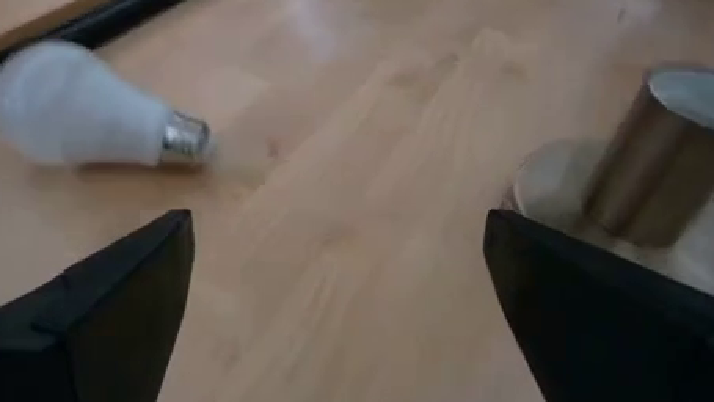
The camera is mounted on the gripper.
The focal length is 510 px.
Q1. Scanning the photo from the right edge inward, does the bulb show up later than the socket?
A1. Yes

Q2. Which direction, left or right in the image, do you nudge the socket to move it nearer the bulb?
A2. Left

